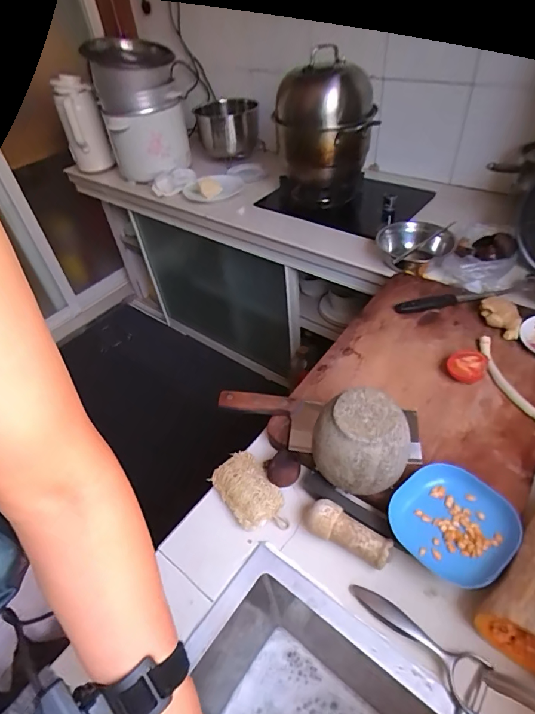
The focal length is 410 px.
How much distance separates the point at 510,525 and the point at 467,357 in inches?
9.94

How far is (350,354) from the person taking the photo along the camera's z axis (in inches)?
28.08

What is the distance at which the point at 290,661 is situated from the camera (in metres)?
0.600

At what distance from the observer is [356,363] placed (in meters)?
0.706

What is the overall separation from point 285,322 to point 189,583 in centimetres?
98.4

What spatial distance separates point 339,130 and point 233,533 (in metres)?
0.970

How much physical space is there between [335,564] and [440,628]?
0.417 ft

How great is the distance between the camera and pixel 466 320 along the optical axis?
741 mm

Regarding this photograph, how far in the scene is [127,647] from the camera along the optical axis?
0.294 metres

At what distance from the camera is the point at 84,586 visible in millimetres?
298

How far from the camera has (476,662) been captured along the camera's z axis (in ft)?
1.387

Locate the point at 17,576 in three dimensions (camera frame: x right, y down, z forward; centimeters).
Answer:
(-22.9, 20.1, 37.1)

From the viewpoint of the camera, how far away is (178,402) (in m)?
1.979

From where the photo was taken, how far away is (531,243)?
802 millimetres

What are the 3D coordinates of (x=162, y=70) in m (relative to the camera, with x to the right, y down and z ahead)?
(-0.369, -1.002, 1.421)

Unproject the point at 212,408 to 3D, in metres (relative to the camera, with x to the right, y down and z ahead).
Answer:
(-0.260, 0.246, 1.934)

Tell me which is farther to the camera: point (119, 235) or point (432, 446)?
point (119, 235)

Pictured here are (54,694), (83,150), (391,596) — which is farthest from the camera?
(83,150)

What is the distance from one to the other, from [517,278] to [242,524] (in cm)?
72.4

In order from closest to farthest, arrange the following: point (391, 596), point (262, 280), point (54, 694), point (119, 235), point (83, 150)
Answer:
point (54, 694)
point (391, 596)
point (262, 280)
point (83, 150)
point (119, 235)

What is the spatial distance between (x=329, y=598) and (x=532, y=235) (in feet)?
2.628

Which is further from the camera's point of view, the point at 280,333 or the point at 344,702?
the point at 280,333

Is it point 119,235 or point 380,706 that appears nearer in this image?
point 380,706
